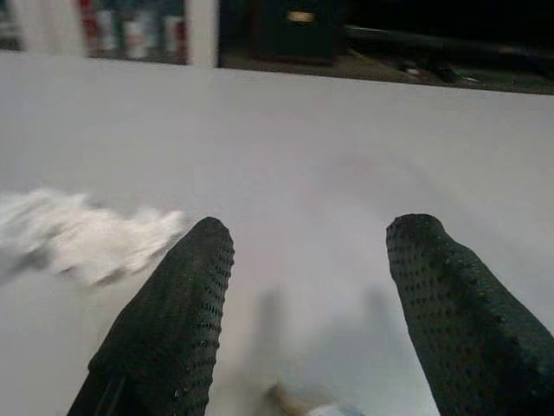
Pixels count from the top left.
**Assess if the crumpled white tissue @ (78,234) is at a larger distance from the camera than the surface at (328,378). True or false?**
True

